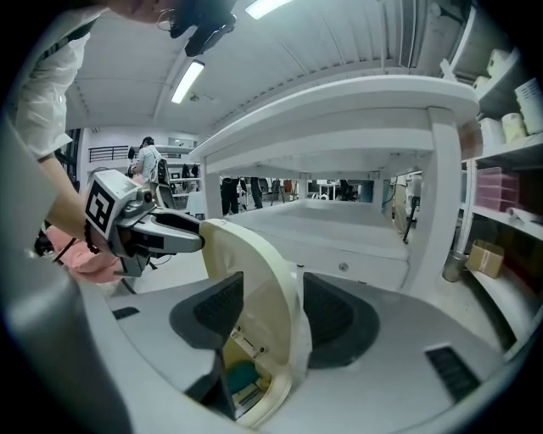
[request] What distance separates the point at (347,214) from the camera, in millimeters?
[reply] I'd estimate 399 mm.
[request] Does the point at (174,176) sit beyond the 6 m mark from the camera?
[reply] no
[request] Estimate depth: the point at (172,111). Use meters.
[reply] 2.408 m or so.
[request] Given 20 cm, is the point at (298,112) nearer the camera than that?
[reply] yes
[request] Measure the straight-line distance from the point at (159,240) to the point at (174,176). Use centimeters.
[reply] Estimated: 388.4 cm.
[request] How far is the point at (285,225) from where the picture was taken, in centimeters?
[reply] 30.7 cm or so.
